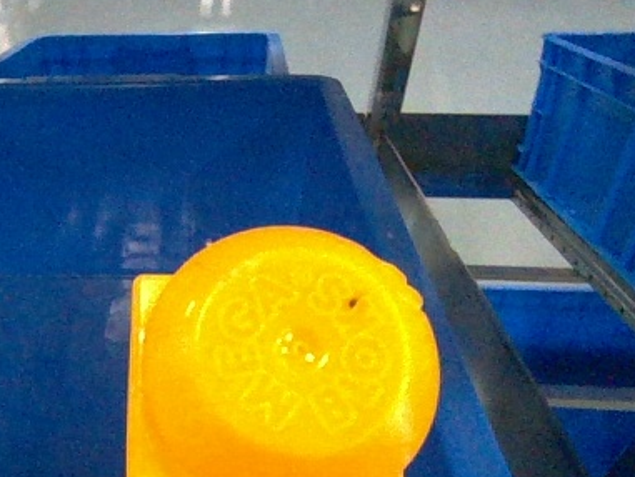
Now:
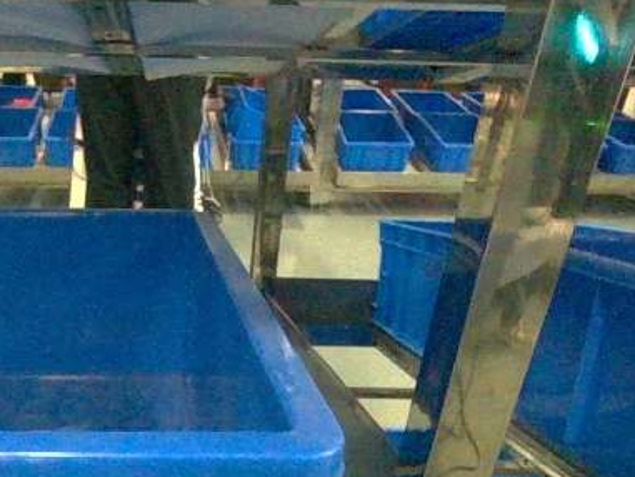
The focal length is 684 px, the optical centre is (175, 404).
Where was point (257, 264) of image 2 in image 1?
[379, 97]
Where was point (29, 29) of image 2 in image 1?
out of view
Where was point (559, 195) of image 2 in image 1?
out of view
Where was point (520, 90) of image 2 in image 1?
out of view
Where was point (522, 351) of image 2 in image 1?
out of view
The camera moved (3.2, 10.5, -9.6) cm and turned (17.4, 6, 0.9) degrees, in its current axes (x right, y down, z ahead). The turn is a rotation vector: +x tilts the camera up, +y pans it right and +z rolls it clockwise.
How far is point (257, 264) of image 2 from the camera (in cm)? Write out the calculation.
Match in image 1: (379, 97)
Lens distortion: small
Corrected for the turn = (379, 97) rotated by (-17.4, -6, -0.9) degrees = (287, 325)
Disparity in y = 325 - 264 = 61 px
Pixels from centre = 325 - 404 = -79 px
Depth = (focal length * move down - pixels from centre * move ahead) / disparity = (684 * 10.5 - (-79) * (-9.6)) / 61 = (7182 - 758.4) / 61 = 6423.6 / 61 = 105.3 cm
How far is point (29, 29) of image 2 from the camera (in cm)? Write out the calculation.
Match in image 1: out of view, so can't triangulate
Depth by eye: about 60.8 cm
